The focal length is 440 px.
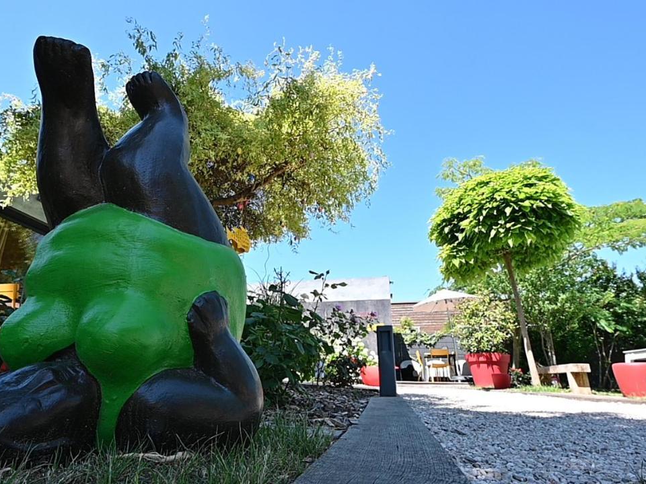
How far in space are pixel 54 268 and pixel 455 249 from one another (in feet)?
26.1

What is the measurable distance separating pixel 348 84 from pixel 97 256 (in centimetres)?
686

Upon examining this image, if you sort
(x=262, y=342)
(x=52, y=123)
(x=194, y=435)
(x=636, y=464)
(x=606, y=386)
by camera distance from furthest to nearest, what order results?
(x=606, y=386), (x=262, y=342), (x=636, y=464), (x=52, y=123), (x=194, y=435)

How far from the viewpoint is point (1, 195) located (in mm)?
6747

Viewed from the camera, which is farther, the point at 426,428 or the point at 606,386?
the point at 606,386

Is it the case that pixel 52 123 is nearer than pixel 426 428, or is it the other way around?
pixel 52 123

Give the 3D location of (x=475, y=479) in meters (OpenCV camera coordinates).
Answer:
(0.53, 0.84, 1.60)

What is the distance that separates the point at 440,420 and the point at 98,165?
2930mm

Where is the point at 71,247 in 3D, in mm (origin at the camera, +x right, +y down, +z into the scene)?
(-881, 18, 1503)

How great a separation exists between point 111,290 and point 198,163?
5029mm

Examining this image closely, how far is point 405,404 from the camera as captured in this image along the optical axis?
12.7 feet

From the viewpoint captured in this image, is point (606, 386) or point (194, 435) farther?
point (606, 386)

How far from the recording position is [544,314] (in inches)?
378

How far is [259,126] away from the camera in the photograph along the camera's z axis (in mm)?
6298

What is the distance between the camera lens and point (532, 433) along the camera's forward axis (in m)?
2.88

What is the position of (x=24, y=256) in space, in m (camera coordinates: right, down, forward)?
(-5.24, 0.25, 7.47)

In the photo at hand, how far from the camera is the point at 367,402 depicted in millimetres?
4000

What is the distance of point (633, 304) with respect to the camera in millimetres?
9410

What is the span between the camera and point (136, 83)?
1.89m

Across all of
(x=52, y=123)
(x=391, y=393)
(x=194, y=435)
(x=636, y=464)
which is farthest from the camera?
(x=391, y=393)

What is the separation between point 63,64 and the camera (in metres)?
1.70

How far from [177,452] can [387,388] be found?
3.87 metres

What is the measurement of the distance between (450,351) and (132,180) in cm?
1349
